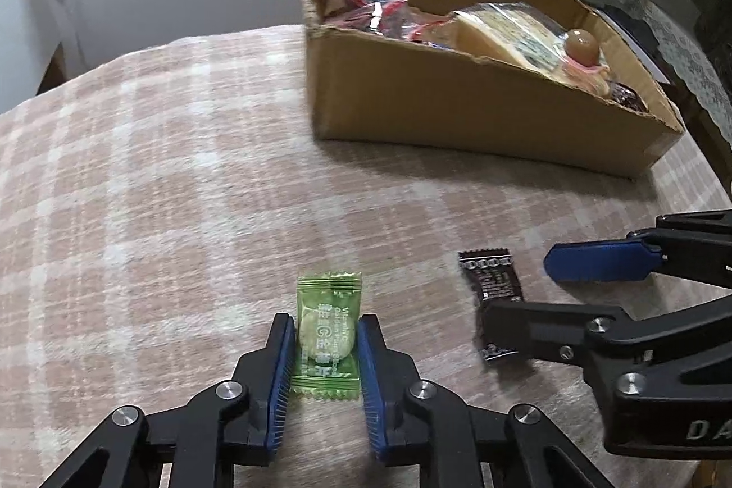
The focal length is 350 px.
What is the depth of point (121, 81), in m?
0.178
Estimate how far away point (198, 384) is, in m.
0.112
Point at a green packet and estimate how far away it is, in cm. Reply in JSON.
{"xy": [327, 373], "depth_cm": 11.4}
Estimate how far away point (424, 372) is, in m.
0.120
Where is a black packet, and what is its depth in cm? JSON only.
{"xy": [489, 271], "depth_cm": 13.6}
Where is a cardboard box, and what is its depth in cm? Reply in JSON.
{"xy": [371, 86], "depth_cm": 13.0}
